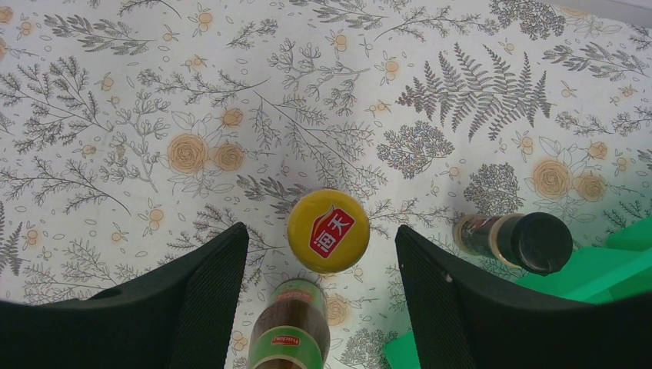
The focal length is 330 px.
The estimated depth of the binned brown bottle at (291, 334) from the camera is 177 mm.
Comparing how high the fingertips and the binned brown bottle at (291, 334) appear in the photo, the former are higher.
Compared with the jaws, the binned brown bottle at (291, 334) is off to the left.
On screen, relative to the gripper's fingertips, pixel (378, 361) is lower.
